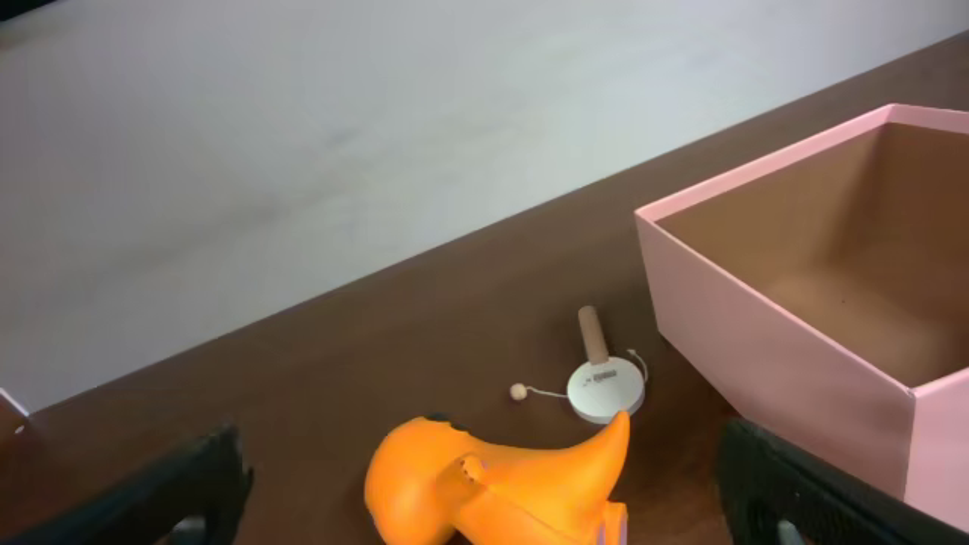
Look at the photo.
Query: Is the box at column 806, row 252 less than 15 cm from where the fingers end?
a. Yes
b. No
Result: b.
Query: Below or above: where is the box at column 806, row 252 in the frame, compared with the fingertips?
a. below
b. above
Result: b.
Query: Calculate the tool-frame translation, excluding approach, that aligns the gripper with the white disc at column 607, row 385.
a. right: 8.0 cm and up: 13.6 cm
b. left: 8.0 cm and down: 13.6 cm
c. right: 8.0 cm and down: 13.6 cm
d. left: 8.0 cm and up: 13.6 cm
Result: c.
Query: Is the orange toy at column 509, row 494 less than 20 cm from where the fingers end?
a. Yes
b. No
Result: a.
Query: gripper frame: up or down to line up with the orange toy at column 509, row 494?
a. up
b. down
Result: b.
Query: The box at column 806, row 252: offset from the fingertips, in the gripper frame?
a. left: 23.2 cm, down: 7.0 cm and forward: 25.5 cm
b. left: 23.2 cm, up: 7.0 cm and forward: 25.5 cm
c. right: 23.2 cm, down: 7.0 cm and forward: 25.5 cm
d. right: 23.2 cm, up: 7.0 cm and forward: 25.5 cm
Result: c.
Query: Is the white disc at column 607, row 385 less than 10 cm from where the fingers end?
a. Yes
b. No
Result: b.
